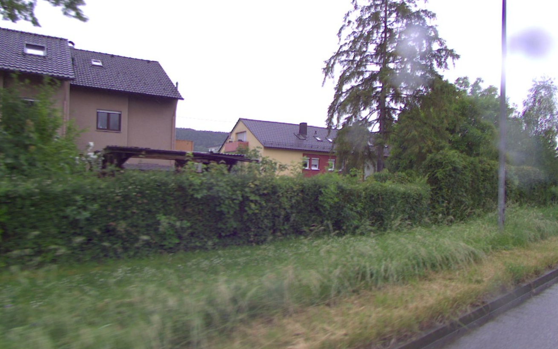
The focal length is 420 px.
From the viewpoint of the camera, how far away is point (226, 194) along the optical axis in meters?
8.84

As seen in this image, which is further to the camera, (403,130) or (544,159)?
(544,159)

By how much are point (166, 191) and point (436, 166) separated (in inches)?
502

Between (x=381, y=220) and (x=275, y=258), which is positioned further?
(x=381, y=220)

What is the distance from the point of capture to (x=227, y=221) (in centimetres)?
897

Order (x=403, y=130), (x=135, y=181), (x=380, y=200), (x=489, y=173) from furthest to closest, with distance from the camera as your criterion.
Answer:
(x=489, y=173) → (x=403, y=130) → (x=380, y=200) → (x=135, y=181)

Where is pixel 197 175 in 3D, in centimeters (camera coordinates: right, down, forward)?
(-198, 3, 1010)

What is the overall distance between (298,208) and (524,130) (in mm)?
29678

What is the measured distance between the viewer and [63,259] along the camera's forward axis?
656 cm

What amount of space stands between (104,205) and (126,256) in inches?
39.1

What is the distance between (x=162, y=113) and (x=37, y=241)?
18689 millimetres

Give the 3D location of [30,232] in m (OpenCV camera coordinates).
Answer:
(-3.90, 0.87, 6.29)

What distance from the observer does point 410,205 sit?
1436 centimetres

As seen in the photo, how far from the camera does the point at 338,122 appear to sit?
19.1 metres

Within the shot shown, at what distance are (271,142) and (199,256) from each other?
112ft

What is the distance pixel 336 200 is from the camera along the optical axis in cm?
1161

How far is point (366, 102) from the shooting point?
21.0 meters

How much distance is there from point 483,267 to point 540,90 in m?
32.3

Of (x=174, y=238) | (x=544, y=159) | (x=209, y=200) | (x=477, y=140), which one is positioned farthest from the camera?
(x=477, y=140)

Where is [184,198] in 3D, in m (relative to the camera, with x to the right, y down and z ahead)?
(-1.88, 0.46, 8.25)

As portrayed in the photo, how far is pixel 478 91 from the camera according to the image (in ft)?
150

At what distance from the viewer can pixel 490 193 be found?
20715mm

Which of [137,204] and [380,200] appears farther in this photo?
[380,200]
